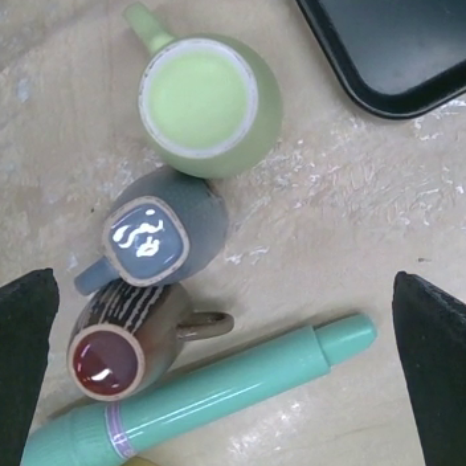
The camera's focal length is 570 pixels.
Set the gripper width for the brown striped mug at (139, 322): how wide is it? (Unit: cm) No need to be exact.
6 cm.
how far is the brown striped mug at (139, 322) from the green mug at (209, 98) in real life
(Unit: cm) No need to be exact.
13 cm.
